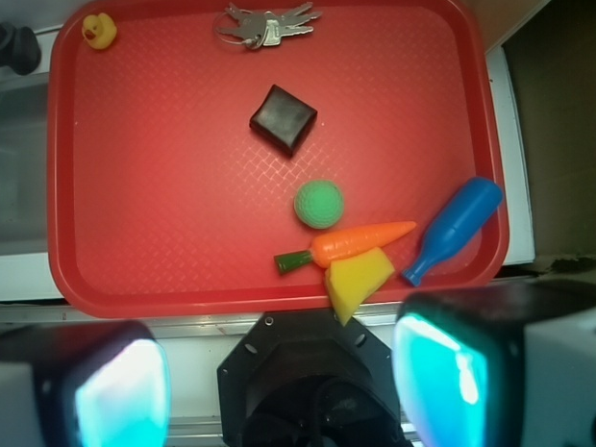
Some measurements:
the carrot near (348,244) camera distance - 28.7 centimetres
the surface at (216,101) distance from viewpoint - 31.8 centimetres
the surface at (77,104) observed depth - 30.8 centimetres
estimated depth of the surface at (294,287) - 30.2 centimetres
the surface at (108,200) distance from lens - 30.4 centimetres
